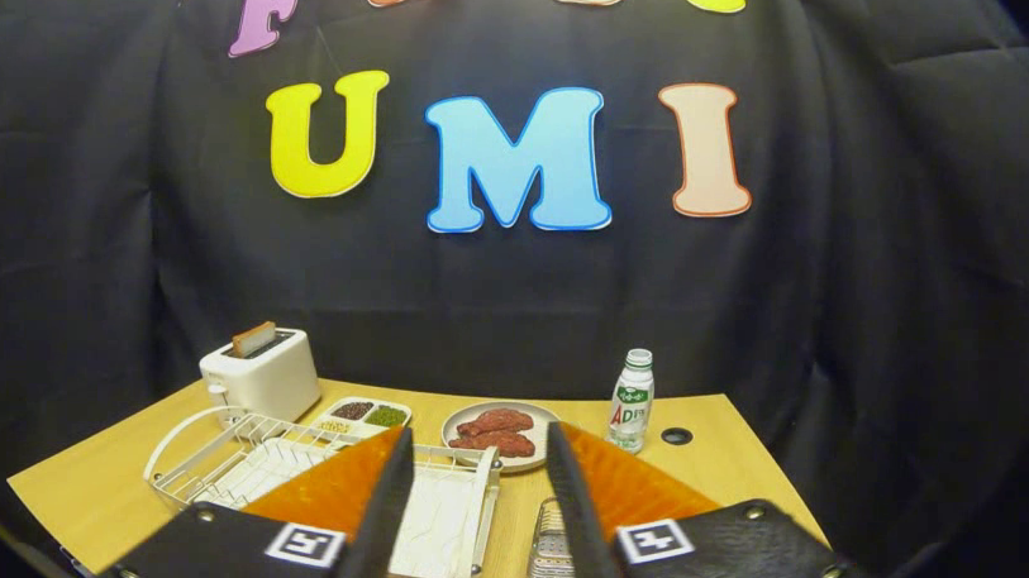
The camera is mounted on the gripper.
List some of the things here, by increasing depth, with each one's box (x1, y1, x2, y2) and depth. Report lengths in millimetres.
white green bottle: [606, 348, 654, 453]; 521 mm
red meat: [449, 431, 535, 458]; 578 mm
white toaster: [200, 328, 321, 421]; 623 mm
red meat: [457, 409, 534, 439]; 651 mm
colorful letter: [658, 83, 752, 218]; 683 mm
colorful letter: [425, 87, 611, 233]; 722 mm
colorful letter: [266, 71, 389, 197]; 803 mm

